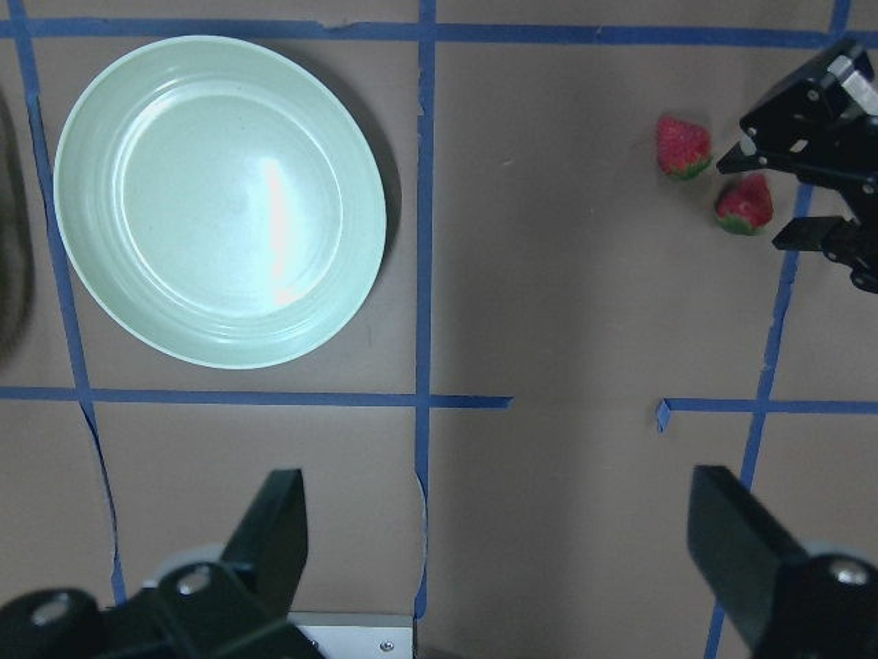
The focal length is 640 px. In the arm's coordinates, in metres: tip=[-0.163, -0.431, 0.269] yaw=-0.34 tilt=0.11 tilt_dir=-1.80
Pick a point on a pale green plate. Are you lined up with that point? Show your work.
Pale green plate: at (221, 198)
Going straight down, the gripper lands at: (471, 258)
Gap right in the picture ≈ -0.155 m
Gap up in the picture ≈ 0.042 m
Picture right, in the arm's axes = (cos(yaw), sin(yaw)) = (cos(-0.34), sin(-0.34)) = (0.943, -0.333)
Picture up, in the arm's axes = (-sin(yaw), cos(yaw)) = (0.333, 0.943)
Move = gap right * picture right + gap up * picture up = -0.155 * (0.943, -0.333) + 0.042 * (0.333, 0.943) = (-0.132, 0.091) m
Goal = tip + move = (-0.163, -0.431) + (-0.132, 0.091) = (-0.295, -0.340) m
Length of the move = sqrt((-0.132)^2 + 0.091^2) = 0.160 m
Lined up (within 0.02 m)? 0.160 >= 0.02, so no
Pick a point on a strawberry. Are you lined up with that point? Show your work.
Strawberry: at (681, 140)
Going straight down, the gripper lands at: (471, 258)
Gap right in the picture ≈ 0.122 m
Gap up in the picture ≈ 0.072 m
Picture right, in the arm's axes = (cos(yaw), sin(yaw)) = (cos(-0.34), sin(-0.34)) = (0.943, -0.333)
Picture up, in the arm's axes = (-sin(yaw), cos(yaw)) = (0.333, 0.943)
Move = gap right * picture right + gap up * picture up = 0.122 * (0.943, -0.333) + 0.072 * (0.333, 0.943) = (0.139, 0.027) m
Goal = tip + move = (-0.163, -0.431) + (0.139, 0.027) = (-0.024, -0.404) m
Length of the move = sqrt(0.139^2 + 0.027^2) = 0.142 m
Lined up (within 0.02 m)? 0.142 >= 0.02, so no
